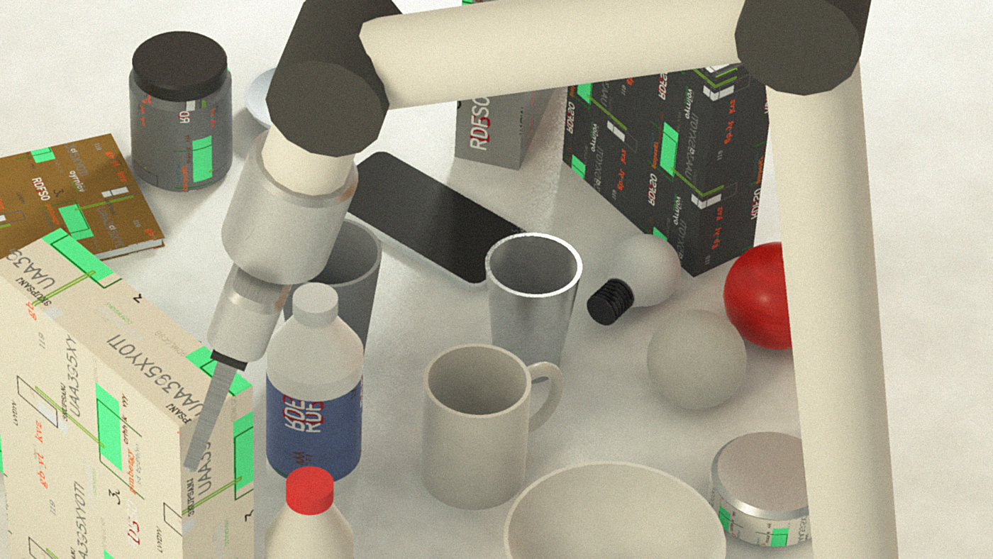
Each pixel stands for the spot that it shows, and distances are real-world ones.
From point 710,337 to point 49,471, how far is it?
1.602ft

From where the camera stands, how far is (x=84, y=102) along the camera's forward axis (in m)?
2.57

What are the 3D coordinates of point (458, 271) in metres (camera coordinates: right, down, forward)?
(-0.028, -0.006, 2.430)

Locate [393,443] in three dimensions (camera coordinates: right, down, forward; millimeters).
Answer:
(-72, 115, 2303)

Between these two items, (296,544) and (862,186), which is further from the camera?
(296,544)

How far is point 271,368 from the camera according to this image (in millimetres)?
2199

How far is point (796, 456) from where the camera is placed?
7.421 ft

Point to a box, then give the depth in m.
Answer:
[676, 155], 2.403 m

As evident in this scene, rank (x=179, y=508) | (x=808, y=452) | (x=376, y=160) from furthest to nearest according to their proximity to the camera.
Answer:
(x=376, y=160) > (x=179, y=508) > (x=808, y=452)

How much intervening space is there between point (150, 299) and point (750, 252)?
439mm

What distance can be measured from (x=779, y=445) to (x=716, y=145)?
0.24 m

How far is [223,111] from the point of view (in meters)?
2.46

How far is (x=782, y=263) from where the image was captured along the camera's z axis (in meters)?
2.35

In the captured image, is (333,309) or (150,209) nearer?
(333,309)

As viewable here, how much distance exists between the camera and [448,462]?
7.329 feet

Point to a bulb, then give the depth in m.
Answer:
[635,277], 2.384 m

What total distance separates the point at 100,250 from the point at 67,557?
0.36 meters

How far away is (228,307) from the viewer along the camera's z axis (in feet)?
5.79

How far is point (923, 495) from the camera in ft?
7.51
